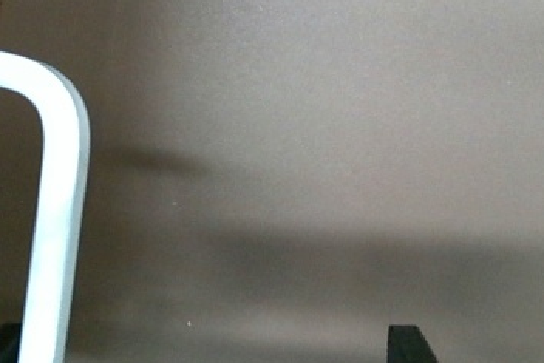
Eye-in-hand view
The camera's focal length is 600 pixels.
The gap from the gripper tips to the white bar handle is around 8.6 cm.
